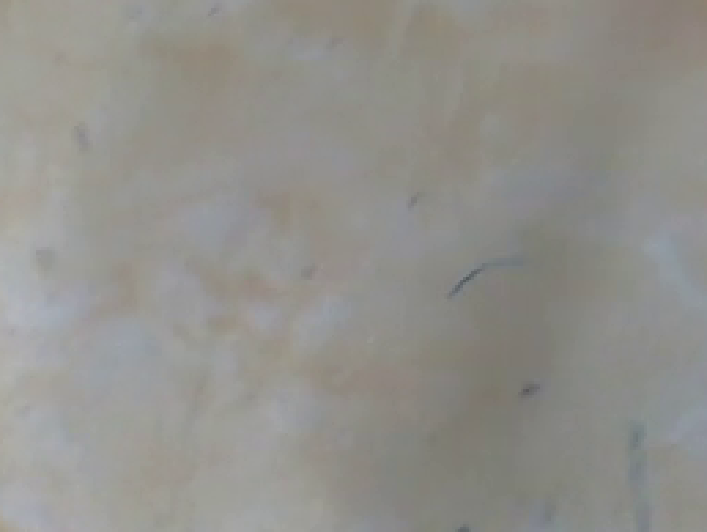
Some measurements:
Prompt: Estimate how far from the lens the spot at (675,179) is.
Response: That's 0.239 m.

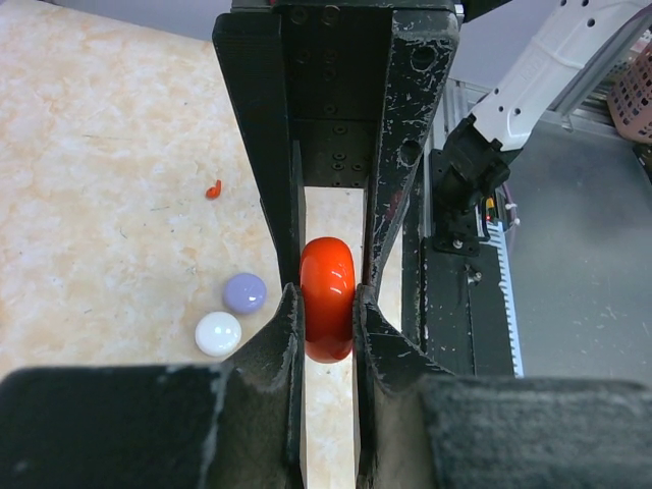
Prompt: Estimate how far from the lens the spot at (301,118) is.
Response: That's 0.163 m.

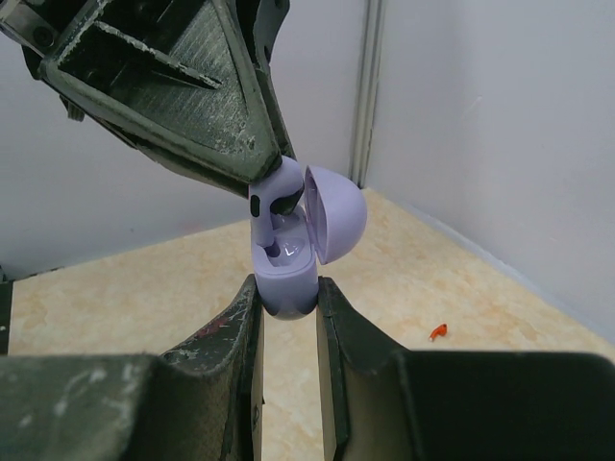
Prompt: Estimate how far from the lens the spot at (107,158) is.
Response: That's 0.635 m.

